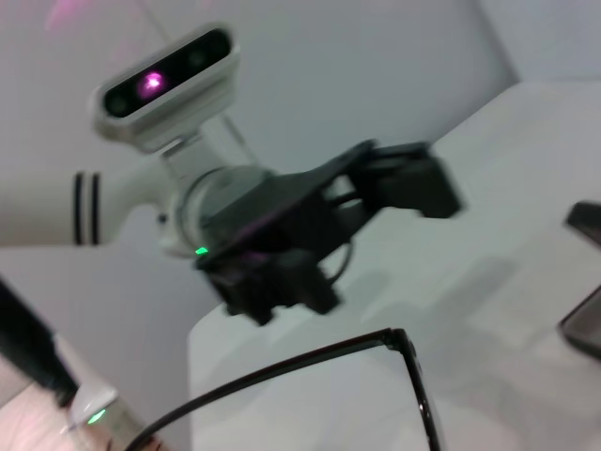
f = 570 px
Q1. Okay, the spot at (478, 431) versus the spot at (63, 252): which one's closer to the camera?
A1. Between the spot at (478, 431) and the spot at (63, 252), the lens is nearest to the spot at (478, 431).

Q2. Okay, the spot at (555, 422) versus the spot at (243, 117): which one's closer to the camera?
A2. Between the spot at (555, 422) and the spot at (243, 117), the lens is nearest to the spot at (555, 422).

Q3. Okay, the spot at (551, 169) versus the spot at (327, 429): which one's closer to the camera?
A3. Between the spot at (551, 169) and the spot at (327, 429), the lens is nearest to the spot at (327, 429).

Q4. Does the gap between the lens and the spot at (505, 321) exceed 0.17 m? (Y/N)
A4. Y

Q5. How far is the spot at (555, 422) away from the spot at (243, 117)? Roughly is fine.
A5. The distance of the spot at (555, 422) from the spot at (243, 117) is about 0.52 m.

